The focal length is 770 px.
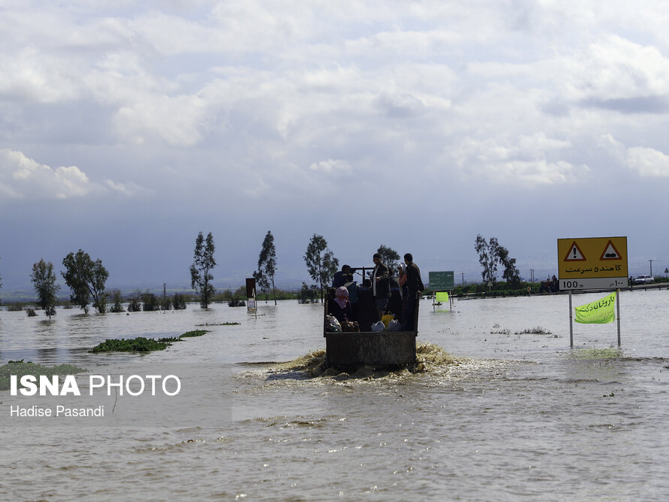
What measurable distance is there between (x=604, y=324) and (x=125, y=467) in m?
26.5

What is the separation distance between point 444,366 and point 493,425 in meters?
6.93

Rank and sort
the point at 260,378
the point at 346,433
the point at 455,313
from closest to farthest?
the point at 346,433, the point at 260,378, the point at 455,313

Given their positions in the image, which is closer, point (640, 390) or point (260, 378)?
point (640, 390)

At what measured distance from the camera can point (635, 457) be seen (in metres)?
7.84

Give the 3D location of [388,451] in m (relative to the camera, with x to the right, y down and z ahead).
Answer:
(0.60, 2.23, 8.53)

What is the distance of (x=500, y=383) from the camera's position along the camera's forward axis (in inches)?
556

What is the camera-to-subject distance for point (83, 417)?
462 inches

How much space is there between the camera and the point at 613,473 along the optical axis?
7201mm

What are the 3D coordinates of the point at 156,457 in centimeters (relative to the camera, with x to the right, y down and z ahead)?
(-201, 234, 871)

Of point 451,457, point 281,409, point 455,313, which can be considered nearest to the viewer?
point 451,457

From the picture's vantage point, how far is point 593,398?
38.6 ft

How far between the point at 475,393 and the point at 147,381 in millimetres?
7277

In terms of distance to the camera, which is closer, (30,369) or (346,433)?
(346,433)

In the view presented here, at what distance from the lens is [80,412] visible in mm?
12176

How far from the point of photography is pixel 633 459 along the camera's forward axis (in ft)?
25.4

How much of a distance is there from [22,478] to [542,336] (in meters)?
21.9

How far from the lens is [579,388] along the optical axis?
42.5ft

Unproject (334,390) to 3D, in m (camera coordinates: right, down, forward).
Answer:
(0.00, 2.50, 13.67)

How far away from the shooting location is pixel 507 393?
12679mm

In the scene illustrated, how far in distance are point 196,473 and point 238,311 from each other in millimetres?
68786

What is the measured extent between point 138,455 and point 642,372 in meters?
10.4
